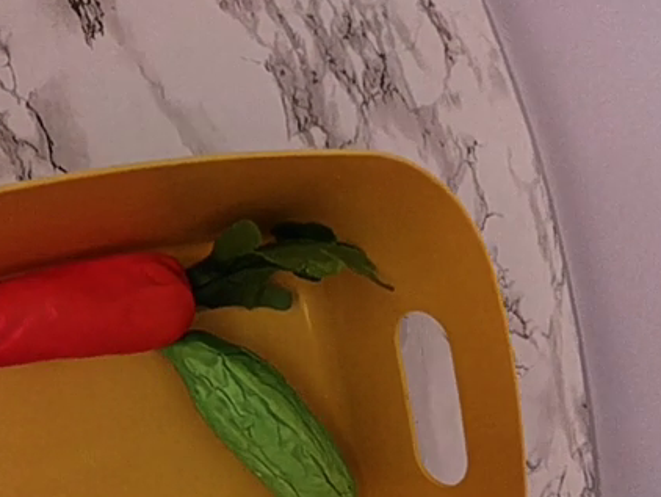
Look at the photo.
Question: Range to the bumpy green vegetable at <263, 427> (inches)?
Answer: 8.8

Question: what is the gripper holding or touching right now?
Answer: the gripper isn't in view, so there's no way to see if it's holding or touching anything.

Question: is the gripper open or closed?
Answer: can't tell, since no gripper is visible in the photo.

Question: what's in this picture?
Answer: a yellow-orange tray with a cutout handle sits on a marble-patterned round surface, holding a red carrot-like vegetable with leafy green tops and a wrinkly green vegetable.

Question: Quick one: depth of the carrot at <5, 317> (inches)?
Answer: 7.0

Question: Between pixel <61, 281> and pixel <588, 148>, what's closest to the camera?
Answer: pixel <61, 281>

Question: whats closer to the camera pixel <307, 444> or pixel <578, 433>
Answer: pixel <307, 444>

